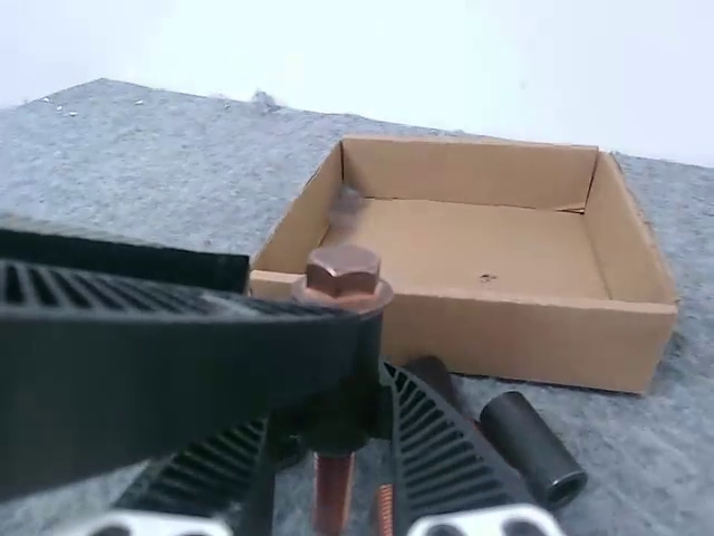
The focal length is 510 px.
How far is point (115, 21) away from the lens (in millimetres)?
554

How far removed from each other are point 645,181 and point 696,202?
0.04 m

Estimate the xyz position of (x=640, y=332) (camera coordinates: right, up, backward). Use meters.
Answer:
(0.109, -0.026, -0.192)

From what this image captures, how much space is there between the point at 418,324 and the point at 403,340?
1.2cm

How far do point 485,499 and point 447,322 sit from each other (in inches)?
5.06

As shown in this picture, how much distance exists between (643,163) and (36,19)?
66.4cm

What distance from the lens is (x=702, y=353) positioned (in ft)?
0.78

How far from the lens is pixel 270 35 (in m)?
0.49

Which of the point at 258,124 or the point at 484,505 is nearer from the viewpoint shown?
the point at 484,505

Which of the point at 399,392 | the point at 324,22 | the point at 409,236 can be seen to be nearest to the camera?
the point at 399,392

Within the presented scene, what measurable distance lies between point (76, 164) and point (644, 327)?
43.2 cm

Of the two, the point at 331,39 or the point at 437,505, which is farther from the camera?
the point at 331,39

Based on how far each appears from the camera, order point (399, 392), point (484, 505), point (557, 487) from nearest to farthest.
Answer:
1. point (484, 505)
2. point (399, 392)
3. point (557, 487)

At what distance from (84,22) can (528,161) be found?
52.3cm

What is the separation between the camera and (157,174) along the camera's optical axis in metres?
0.40

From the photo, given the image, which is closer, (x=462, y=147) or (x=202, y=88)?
(x=462, y=147)

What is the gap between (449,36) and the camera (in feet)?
1.42

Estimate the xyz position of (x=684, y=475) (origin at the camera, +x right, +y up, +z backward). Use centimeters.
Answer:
(12.2, -7.7, -18.5)

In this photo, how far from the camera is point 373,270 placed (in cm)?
10.6

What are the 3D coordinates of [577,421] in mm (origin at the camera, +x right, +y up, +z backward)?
(90, -63, -203)

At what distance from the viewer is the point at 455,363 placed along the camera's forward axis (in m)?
0.22

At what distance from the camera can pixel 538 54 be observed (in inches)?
16.26

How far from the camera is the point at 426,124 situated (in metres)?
0.48
